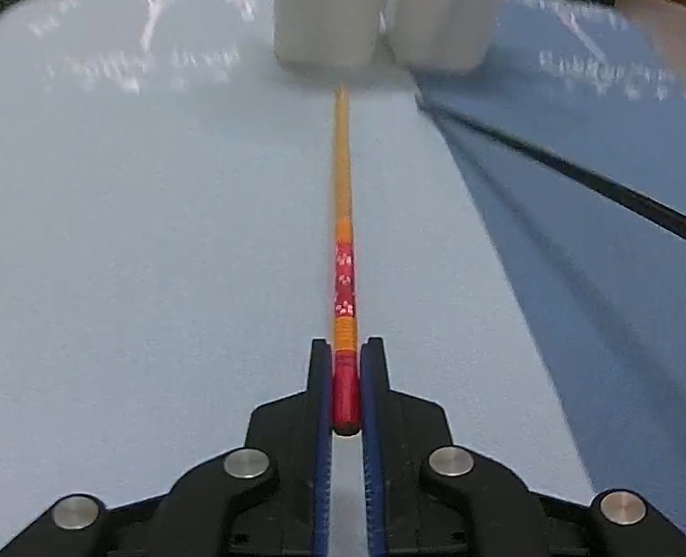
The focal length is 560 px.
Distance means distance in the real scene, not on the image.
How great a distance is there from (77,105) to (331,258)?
0.605ft

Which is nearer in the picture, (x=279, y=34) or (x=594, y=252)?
(x=594, y=252)

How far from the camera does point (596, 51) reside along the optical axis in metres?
0.38

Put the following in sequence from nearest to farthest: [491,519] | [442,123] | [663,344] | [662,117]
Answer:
[491,519] → [663,344] → [442,123] → [662,117]

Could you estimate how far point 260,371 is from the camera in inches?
7.47

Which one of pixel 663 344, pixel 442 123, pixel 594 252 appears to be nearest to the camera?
pixel 663 344

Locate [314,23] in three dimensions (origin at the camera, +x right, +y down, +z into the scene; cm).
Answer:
(-1.7, -14.9, 30.1)

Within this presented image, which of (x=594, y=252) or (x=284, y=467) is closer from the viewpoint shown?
(x=284, y=467)

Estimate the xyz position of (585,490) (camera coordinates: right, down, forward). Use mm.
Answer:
(81, 74, 166)

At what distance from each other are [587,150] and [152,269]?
0.24 m

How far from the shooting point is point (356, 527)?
15.7cm

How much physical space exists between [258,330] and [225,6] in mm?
285

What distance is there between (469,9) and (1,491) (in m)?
0.34

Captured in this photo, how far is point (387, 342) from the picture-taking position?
20.2 cm

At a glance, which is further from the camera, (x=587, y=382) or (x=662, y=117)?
(x=662, y=117)

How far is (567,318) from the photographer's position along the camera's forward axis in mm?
214

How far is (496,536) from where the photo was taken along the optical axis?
64 millimetres

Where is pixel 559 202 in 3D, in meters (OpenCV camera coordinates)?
(0.108, -0.036, 0.260)

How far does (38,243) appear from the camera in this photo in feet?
0.71

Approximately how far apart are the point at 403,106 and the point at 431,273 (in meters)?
0.12

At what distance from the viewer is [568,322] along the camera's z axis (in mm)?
212

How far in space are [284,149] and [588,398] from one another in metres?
0.18

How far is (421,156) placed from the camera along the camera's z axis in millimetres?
274
